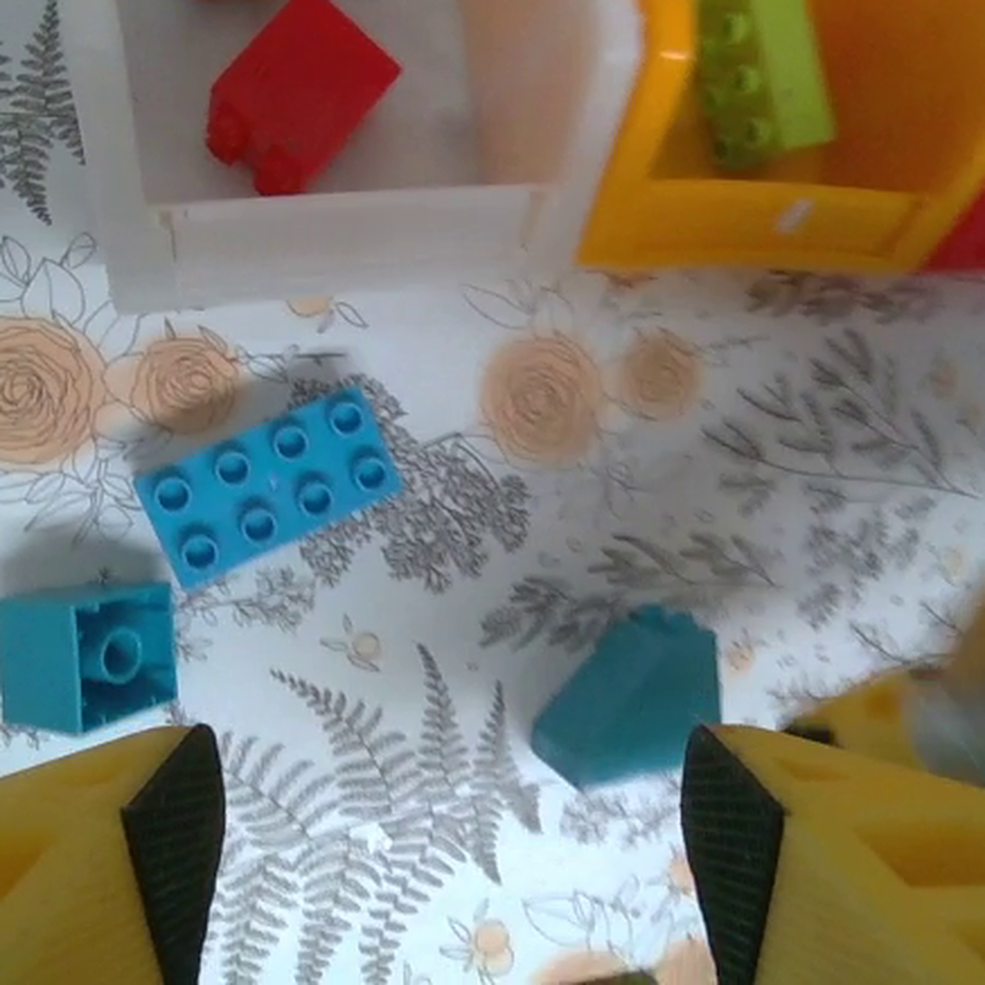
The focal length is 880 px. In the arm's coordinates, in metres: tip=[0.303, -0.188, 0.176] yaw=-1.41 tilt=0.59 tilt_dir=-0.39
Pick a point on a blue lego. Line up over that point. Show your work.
Blue lego: pixel (620, 720)
Going straight down, the gripper lands at: (266, 592)
Error right in the picture ≈ 0.093 m
Error up in the picture ≈ -0.036 m
Picture right, in the arm's axes = (cos(yaw), sin(yaw)) = (cos(-1.41), sin(-1.41)) = (0.160, -0.987)
Picture up, in the arm's axes = (-sin(yaw), cos(yaw)) = (0.987, 0.160)
Move = error right * picture right + error up * picture up = 0.093 * (0.160, -0.987) + (-0.036) * (0.987, 0.160) = (-0.021, -0.098) m
New position = tip + move = (0.303, -0.188) + (-0.021, -0.098) = (0.282, -0.286) m
Distance to move = sqrt((-0.021)^2 + (-0.098)^2) = 0.100 m
Lined up before moving (within 0.02 m)? 0.100 >= 0.02, so no
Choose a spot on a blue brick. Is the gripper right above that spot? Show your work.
Blue brick: pixel (260, 490)
Going straight down, the gripper lands at: (266, 592)
Error right in the picture ≈ -0.004 m
Error up in the picture ≈ 0.029 m
Picture right, in the arm's axes = (cos(yaw), sin(yaw)) = (cos(-1.41), sin(-1.41)) = (0.160, -0.987)
Picture up, in the arm's axes = (-sin(yaw), cos(yaw)) = (0.987, 0.160)
Move = error right * picture right + error up * picture up = -0.004 * (0.160, -0.987) + 0.029 * (0.987, 0.160) = (0.028, 0.009) m
New position = tip + move = (0.303, -0.188) + (0.028, 0.009) = (0.331, -0.179) m
Distance to move = sqrt(0.028^2 + 0.009^2) = 0.029 m
Lined up (within 0.02 m)? 0.029 >= 0.02, so no
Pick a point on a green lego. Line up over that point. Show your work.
Green lego: pixel (760, 71)
Going straight down, the gripper lands at: (266, 592)
Error right in the picture ≈ 0.143 m
Error up in the picture ≈ 0.152 m
Picture right, in the arm's axes = (cos(yaw), sin(yaw)) = (cos(-1.41), sin(-1.41)) = (0.160, -0.987)
Picture up, in the arm's axes = (-sin(yaw), cos(yaw)) = (0.987, 0.160)
Move = error right * picture right + error up * picture up = 0.143 * (0.160, -0.987) + 0.152 * (0.987, 0.160) = (0.173, -0.117) m
New position = tip + move = (0.303, -0.188) + (0.173, -0.117) = (0.476, -0.305) m
Distance to move = sqrt(0.173^2 + (-0.117)^2) = 0.209 m
Lined up before moving (within 0.02 m)? 0.209 >= 0.02, so no
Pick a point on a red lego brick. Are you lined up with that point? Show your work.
Red lego brick: pixel (289, 104)
Going straight down, the gripper lands at: (266, 592)
Error right in the picture ≈ 0.002 m
Error up in the picture ≈ 0.124 m
Picture right, in the arm's axes = (cos(yaw), sin(yaw)) = (cos(-1.41), sin(-1.41)) = (0.160, -0.987)
Picture up, in the arm's axes = (-sin(yaw), cos(yaw)) = (0.987, 0.160)
Move = error right * picture right + error up * picture up = 0.002 * (0.160, -0.987) + 0.124 * (0.987, 0.160) = (0.123, 0.018) m
New position = tip + move = (0.303, -0.188) + (0.123, 0.018) = (0.426, -0.170) m
Distance to move = sqrt(0.123^2 + 0.018^2) = 0.124 m
Lined up (within 0.02 m)? 0.124 >= 0.02, so no
